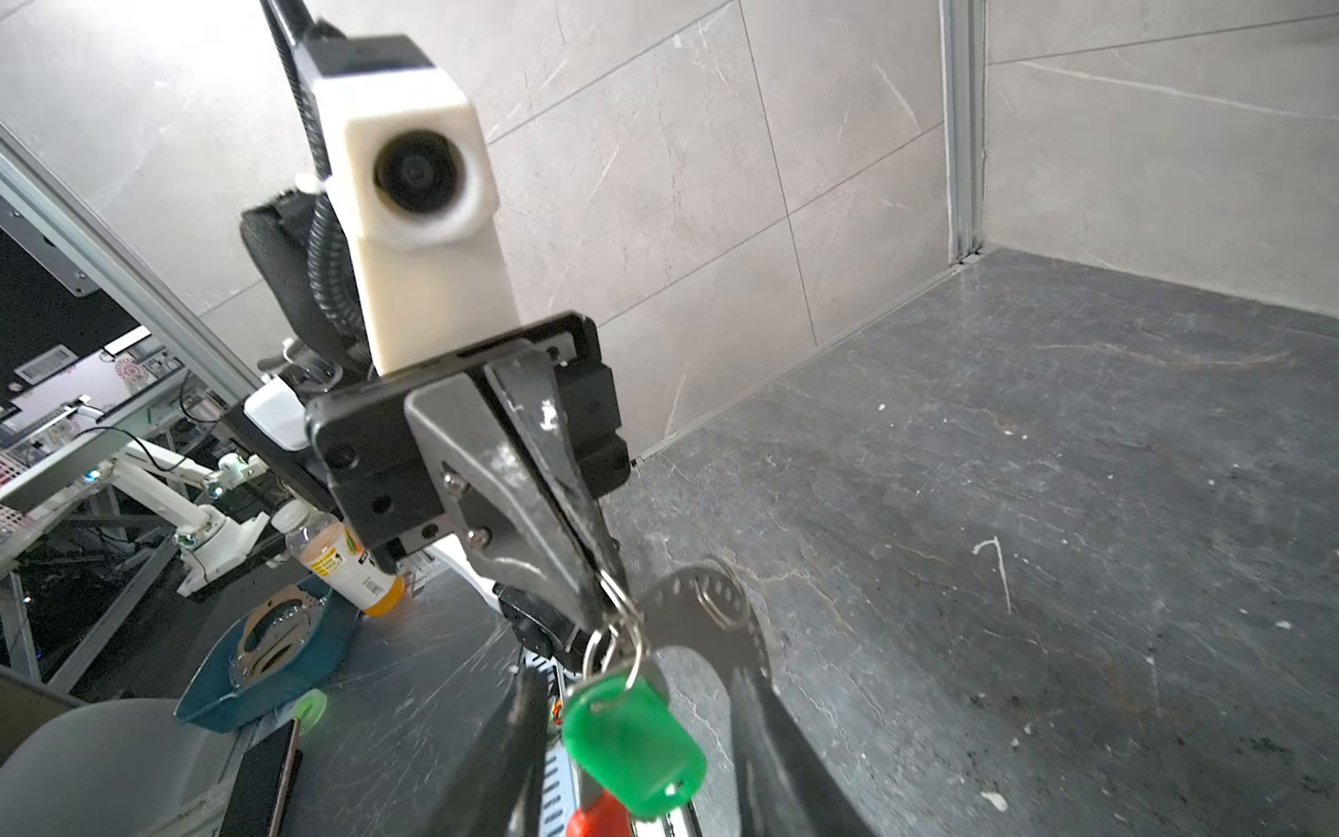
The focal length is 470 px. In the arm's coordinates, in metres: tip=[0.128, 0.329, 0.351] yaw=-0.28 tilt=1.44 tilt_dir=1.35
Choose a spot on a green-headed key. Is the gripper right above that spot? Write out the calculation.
Green-headed key: at (629, 741)
Spot straight below the gripper: (682, 750)
Gap right in the image ~ -0.008 m
Gap up in the image ~ 0.000 m
Image right, in the arm's axes = (cos(yaw), sin(yaw)) = (cos(-0.28), sin(-0.28)) = (0.961, -0.276)
Image up, in the arm's axes = (-sin(yaw), cos(yaw)) = (0.276, 0.961)
Move = gap right * image right + gap up * image up = -0.008 * (0.961, -0.276) + 0.000 * (0.276, 0.961) = (-0.008, 0.002) m
Target = tip + move = (0.128, 0.329) + (-0.008, 0.002) = (0.120, 0.331) m
Length of the move = sqrt((-0.008)**2 + 0.002**2) = 0.008 m
Lined up (within 0.02 m)? 0.008 < 0.02, so yes
